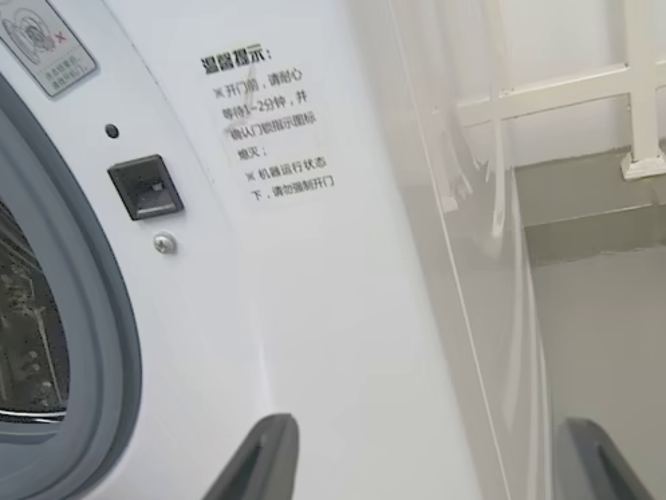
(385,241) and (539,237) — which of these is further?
(539,237)

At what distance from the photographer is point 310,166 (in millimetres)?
213

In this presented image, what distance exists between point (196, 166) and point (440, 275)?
0.096 metres

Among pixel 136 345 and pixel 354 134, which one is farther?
pixel 136 345

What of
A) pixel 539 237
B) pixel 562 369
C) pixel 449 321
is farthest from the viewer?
pixel 539 237

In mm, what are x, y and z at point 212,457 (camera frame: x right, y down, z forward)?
(-57, 101, 314)

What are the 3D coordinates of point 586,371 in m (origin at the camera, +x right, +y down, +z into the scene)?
(0.306, 0.146, 0.745)

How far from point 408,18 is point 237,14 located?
7.8 cm

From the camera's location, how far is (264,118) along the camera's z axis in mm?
210

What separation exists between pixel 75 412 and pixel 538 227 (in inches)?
29.52

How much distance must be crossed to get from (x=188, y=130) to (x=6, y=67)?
76 millimetres

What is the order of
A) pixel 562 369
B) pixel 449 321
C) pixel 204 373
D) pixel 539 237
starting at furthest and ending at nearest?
pixel 539 237 → pixel 562 369 → pixel 204 373 → pixel 449 321

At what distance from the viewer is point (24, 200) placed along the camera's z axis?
26.4 cm

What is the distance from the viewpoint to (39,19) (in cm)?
23.2

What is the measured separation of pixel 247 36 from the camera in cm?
20.0

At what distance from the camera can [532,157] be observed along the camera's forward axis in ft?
3.458

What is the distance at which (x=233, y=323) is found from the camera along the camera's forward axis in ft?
0.888

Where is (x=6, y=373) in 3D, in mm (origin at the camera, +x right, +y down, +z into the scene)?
(-290, 112, 610)

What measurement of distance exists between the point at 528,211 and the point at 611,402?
0.364 m

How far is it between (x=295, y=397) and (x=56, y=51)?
14.7 centimetres

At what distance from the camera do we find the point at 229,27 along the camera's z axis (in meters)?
0.200

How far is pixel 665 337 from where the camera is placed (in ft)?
2.468

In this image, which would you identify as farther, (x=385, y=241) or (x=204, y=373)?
(x=204, y=373)
